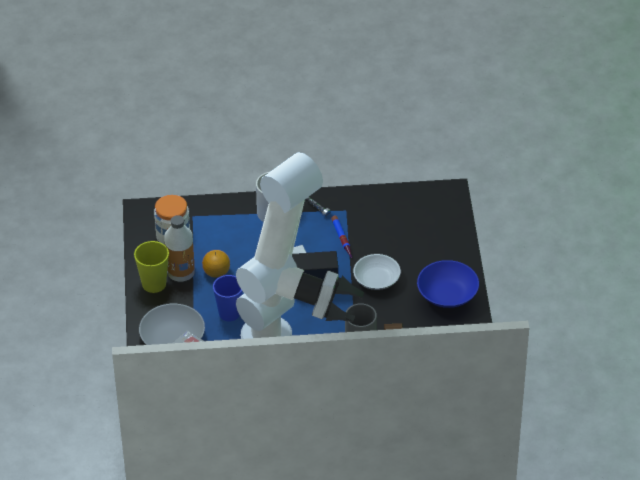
I'm wondering how far the bowl at (448, 283) is from the spot at (466, 301).

~0.10 m

The bottle at (179, 250) — depth?

~5.29 m

Check whether the distance from the camera to the bowl at (448, 283) is below 3 m. Answer yes or no.

no

Depth reading at the spot at (450, 273)?

~5.36 m

If you measured from the camera, would the spot at (466, 301) or the spot at (595, 82) be closer?

the spot at (466, 301)

